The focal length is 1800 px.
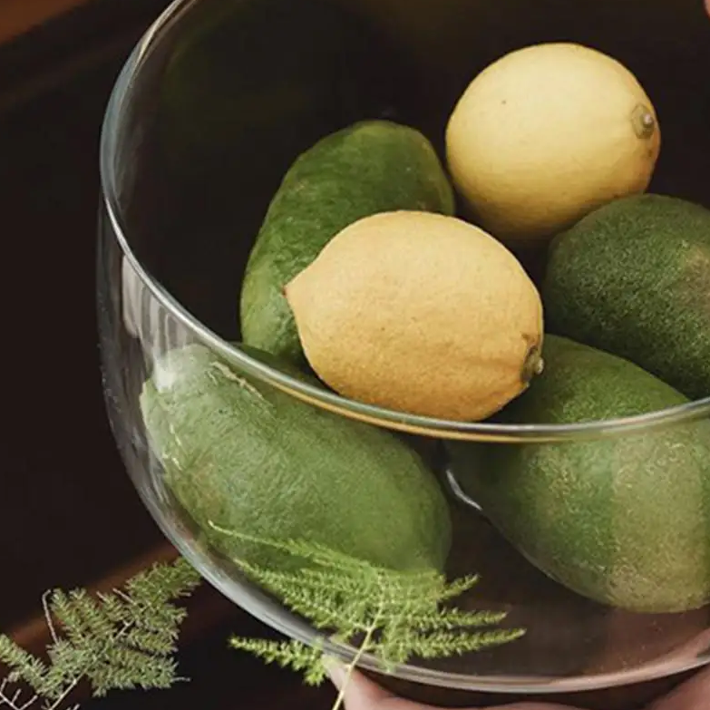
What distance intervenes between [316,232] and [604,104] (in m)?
0.11

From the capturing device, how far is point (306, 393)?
0.49 m

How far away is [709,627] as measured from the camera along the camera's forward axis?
0.54 metres

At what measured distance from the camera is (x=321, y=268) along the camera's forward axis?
0.55 metres

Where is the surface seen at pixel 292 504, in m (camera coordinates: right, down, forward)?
(-0.02, 0.04, 0.52)

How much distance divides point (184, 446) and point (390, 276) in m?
0.08

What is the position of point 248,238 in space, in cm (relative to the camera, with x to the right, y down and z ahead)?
(-4, -4, 67)

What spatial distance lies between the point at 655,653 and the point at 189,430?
0.15 metres

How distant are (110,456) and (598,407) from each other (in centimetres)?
48

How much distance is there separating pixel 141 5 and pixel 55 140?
0.08 m

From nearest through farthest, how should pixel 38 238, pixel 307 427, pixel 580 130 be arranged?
pixel 307 427
pixel 580 130
pixel 38 238

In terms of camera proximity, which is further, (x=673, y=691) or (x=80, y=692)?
(x=80, y=692)

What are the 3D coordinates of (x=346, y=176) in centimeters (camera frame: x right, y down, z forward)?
(0, -6, 61)

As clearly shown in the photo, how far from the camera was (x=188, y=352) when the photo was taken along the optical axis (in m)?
0.53

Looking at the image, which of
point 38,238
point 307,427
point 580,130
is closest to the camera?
point 307,427

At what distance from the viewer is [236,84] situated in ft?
2.15

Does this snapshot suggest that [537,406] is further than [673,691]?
No

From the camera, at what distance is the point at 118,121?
612 millimetres

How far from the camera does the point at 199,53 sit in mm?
643

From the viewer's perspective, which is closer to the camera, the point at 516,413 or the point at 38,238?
the point at 516,413

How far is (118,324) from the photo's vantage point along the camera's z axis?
0.58 m

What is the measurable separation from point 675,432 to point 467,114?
20 centimetres

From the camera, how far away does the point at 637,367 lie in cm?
56
